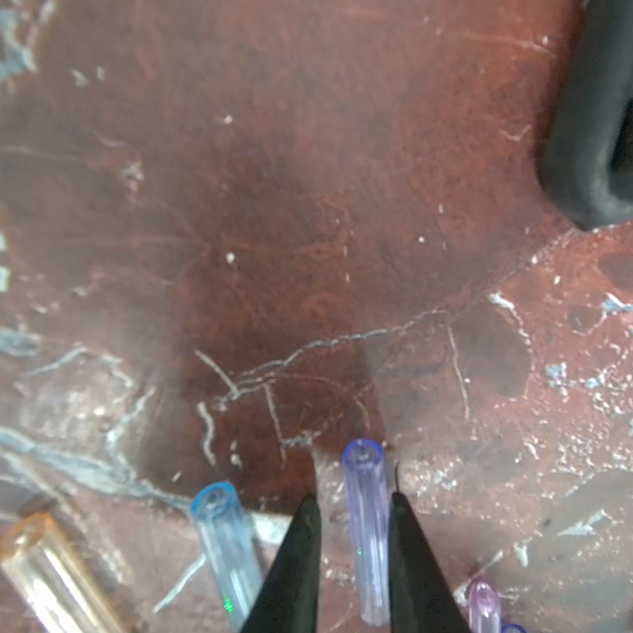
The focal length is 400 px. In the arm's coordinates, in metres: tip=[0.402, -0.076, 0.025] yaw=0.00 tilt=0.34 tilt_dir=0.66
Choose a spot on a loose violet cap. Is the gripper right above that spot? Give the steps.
Loose violet cap: at (365, 533)
Spot straight below the gripper: (350, 502)
Offset right in the picture ≈ 0.004 m
Offset up in the picture ≈ -0.010 m
Picture right, in the arm's axes = (cos(yaw), sin(yaw)) = (cos(0.00), sin(0.00)) = (1.000, 0.000)
Picture up, in the arm's axes = (-sin(yaw), cos(yaw)) = (0.000, 1.000)
Move = offset right × picture right + offset up × picture up = 0.004 × (1.000, 0.000) + (-0.010) × (0.000, 1.000) = (0.004, -0.010) m
New position = tip + move = (0.402, -0.076) + (0.004, -0.010) = (0.406, -0.086) m
Distance to move = √(0.004² + (-0.010)²) = 0.011 m
Lined up (within 0.02 m)? 0.011 < 0.02, so yes
